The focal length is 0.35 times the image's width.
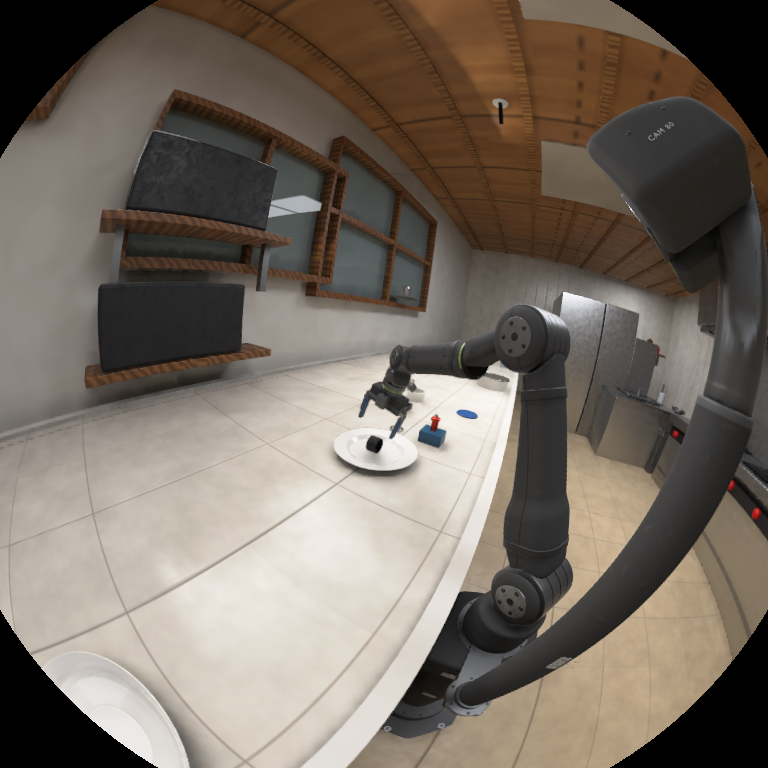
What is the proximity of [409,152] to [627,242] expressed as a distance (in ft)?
11.25

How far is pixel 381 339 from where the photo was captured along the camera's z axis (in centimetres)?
300.6

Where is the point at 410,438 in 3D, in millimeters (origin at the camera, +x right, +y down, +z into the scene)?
(101, 208, 1006)

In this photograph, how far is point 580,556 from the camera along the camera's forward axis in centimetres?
133.5

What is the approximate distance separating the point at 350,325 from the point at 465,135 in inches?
85.98

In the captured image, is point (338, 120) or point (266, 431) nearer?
point (266, 431)

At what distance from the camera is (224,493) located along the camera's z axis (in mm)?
547

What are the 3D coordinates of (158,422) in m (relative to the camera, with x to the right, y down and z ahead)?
(-0.861, 0.147, 0.765)

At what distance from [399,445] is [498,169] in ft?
10.10

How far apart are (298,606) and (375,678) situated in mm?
176

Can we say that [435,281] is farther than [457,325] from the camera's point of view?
No

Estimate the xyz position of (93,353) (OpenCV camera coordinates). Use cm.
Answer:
(-132.5, -13.9, 69.9)

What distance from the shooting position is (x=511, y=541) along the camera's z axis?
13.29 inches

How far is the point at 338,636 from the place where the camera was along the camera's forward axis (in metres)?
0.28

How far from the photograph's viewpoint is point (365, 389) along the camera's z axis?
1528 millimetres

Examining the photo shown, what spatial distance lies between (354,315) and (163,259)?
1.78 metres

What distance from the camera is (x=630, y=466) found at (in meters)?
2.63

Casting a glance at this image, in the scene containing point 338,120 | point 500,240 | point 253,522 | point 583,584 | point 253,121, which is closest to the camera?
point 253,522

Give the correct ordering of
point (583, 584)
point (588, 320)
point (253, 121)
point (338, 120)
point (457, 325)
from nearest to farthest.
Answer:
point (253, 121), point (583, 584), point (338, 120), point (588, 320), point (457, 325)

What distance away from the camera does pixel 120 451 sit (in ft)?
1.77

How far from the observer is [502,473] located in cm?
250.0

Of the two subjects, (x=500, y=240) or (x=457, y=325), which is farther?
(x=457, y=325)

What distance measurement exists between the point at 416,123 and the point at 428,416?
99.36 inches
